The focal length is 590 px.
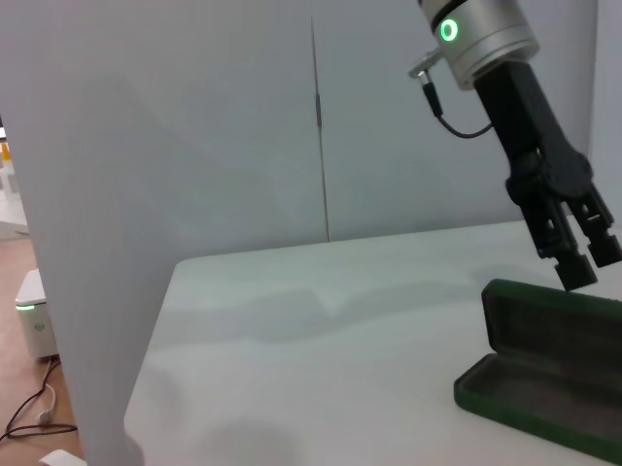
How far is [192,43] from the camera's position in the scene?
71.1cm

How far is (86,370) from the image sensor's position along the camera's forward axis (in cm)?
82.1

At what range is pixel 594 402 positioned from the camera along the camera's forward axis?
41.4 centimetres

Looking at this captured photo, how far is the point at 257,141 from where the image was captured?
0.760 metres

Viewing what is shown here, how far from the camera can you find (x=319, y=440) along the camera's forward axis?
0.411 meters

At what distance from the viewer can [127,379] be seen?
835 millimetres

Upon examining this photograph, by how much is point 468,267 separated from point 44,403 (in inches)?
65.27

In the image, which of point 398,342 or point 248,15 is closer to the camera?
point 398,342

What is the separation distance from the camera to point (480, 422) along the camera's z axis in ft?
1.372

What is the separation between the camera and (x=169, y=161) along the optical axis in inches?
29.54

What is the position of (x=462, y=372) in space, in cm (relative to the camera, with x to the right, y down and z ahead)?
(11.7, 11.2, 48.0)

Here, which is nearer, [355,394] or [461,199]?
[355,394]

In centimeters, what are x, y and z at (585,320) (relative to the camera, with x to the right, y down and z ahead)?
(19.5, 6.3, 43.2)

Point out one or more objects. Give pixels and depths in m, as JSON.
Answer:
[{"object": "grey wall", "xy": [244, 127], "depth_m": 0.752}]

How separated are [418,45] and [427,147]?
0.133m

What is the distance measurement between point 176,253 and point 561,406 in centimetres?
53.1

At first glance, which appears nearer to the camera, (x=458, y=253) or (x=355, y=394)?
(x=355, y=394)

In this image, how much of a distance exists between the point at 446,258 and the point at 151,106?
407 mm
